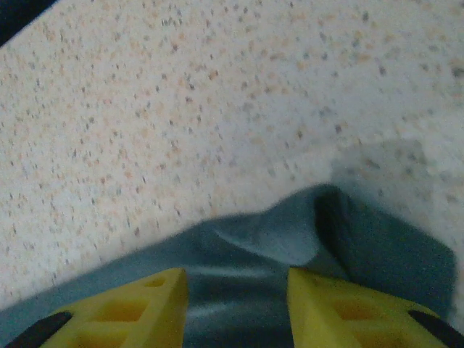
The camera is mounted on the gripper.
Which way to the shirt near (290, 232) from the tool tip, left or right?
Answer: right
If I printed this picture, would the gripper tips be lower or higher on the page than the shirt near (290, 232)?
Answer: lower
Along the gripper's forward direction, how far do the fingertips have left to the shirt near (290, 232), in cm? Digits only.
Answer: 0.6
